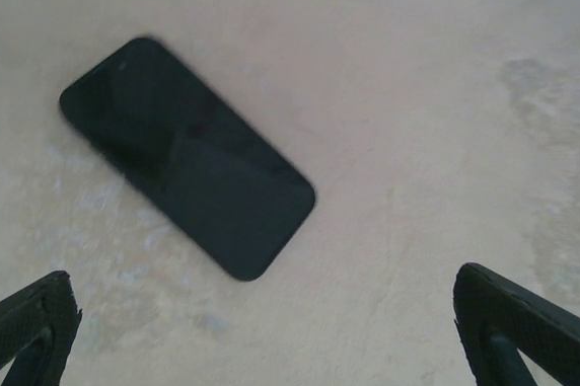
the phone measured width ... 7.4 cm
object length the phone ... 15.0 cm
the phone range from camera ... 23.0 cm
